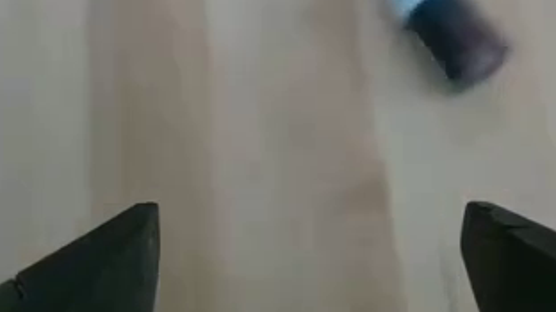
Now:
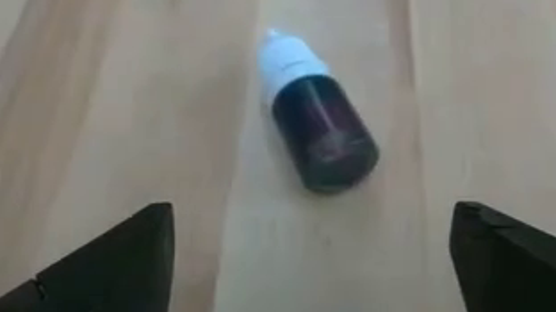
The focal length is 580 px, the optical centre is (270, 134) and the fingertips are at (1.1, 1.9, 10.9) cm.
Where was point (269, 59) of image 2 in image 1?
out of view
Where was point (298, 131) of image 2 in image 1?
[442, 44]
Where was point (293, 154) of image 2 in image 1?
[438, 64]
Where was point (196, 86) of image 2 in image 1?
out of view
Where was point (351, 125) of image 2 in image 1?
[491, 35]
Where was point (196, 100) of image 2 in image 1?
[310, 13]
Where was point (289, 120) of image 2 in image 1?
[431, 34]
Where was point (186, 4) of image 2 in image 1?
out of view
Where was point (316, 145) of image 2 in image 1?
[462, 56]
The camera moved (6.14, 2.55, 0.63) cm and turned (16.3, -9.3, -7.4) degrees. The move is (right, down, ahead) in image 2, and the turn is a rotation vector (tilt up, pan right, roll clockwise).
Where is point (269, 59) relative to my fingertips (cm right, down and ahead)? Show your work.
In image 1: out of view, so can't triangulate
Depth: about 14.9 cm
Right of the camera = (x - centre x) * depth / focal length = (269 - 270) * 14.9 / 580 = 0.0 cm
Down from the camera = (y - centre y) * depth / focal length = (59 - 134) * 14.9 / 580 = -1.9 cm
From the fingertips = (right, down, depth) - fingertips = (0.0, -1.9, 14.9) - (1.1, 1.9, 10.9) = (-1.1, -3.8, 4.0) cm
Would closing now pinch that exact spot? no
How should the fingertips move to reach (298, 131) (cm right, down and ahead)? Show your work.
In image 1: (442, 44)
Lens distortion: small
Corrected for the turn = (442, 44) rotated by (-16.3, 9.3, 7.4) degrees = (551, 241)
Disparity in x = 551 - 298 = 253 px
Pixels from centre = 551 - 270 = 281 px
Depth = (focal length * move right - pixels from centre * move ahead) / disparity = (580 * 6.14 - 281 * 0.63) / 253 = (3561.2 - 177.03) / 253 = 3384.17 / 253 = 13.4 cm
Right of the camera = (x - centre x) * depth / focal length = (298 - 270) * 13.4 / 580 = 0.6 cm
Down from the camera = (y - centre y) * depth / focal length = (131 - 134) * 13.4 / 580 = -0.1 cm
From the fingertips = (right, down, depth) - fingertips = (0.6, -0.1, 13.4) - (1.1, 1.9, 10.9) = (-0.5, -2.0, 2.5) cm
Would closing now pinch that exact spot? no
